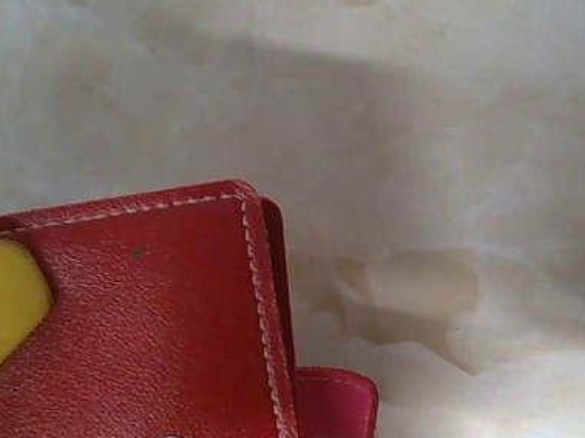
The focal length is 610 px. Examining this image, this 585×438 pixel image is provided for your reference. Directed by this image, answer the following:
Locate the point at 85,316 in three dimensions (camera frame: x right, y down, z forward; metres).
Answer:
(-0.040, 0.019, 0.120)

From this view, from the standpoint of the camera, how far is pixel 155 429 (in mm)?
120

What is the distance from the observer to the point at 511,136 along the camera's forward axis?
0.136 m

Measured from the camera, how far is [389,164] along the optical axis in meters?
0.153

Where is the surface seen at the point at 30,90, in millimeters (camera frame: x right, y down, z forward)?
(-96, -47, 236)

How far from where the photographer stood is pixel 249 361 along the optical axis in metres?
0.118

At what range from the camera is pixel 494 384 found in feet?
0.447

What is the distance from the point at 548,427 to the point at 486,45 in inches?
3.48

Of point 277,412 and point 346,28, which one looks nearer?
point 277,412

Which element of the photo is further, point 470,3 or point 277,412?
point 470,3

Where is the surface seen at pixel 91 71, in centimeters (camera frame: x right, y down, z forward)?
(-6.7, -4.9, 21.7)

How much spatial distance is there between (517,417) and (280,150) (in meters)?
0.093

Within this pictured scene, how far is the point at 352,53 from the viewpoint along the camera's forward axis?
0.522 feet

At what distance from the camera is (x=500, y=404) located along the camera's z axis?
0.135 m

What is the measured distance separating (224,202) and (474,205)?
0.196 ft

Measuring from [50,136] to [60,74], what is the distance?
0.073ft

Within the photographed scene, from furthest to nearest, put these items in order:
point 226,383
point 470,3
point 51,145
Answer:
point 51,145, point 470,3, point 226,383

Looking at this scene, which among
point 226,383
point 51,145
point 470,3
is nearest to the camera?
point 226,383

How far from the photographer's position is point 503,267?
5.34 inches

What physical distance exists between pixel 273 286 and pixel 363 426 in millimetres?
50

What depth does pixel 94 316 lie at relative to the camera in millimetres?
120
